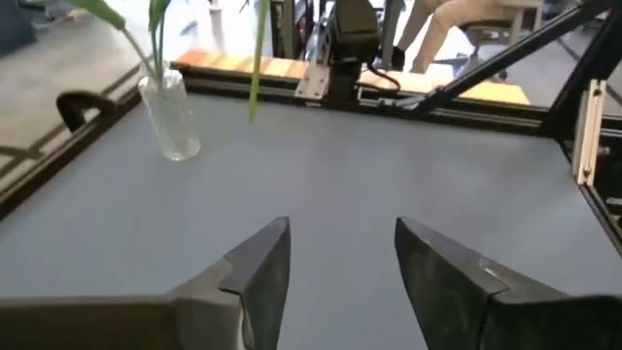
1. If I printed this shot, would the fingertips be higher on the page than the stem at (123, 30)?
no
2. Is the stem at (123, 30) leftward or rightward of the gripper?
left
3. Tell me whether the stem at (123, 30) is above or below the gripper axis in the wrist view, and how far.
8.9cm up
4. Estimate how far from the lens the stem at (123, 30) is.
32.5cm
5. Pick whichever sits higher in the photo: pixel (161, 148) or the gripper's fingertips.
pixel (161, 148)
